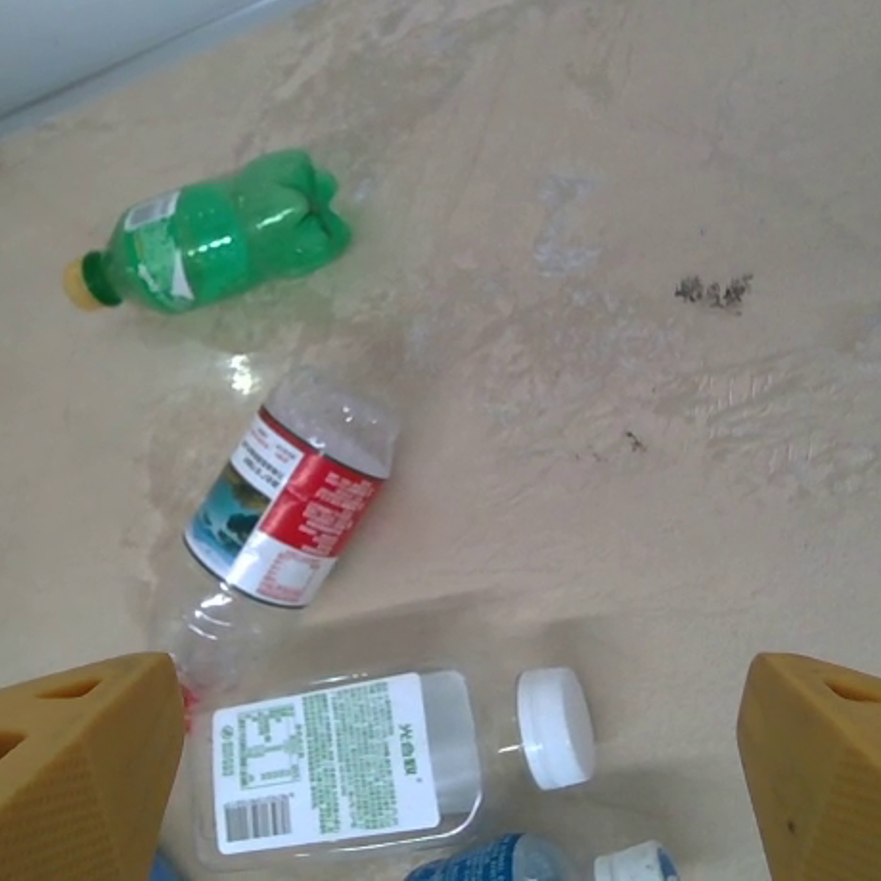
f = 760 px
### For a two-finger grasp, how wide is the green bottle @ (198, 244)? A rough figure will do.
6 centimetres

